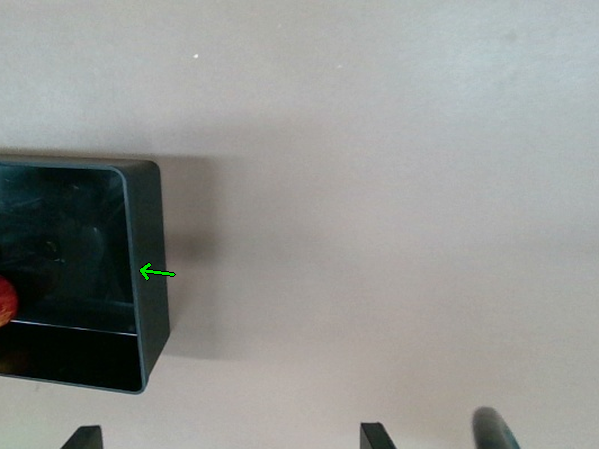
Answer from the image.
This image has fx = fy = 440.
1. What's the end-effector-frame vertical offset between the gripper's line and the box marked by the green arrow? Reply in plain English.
Nudge it 3.1 centimetres up.
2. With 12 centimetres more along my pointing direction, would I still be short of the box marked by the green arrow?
yes
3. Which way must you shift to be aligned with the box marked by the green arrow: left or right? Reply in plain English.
Left.
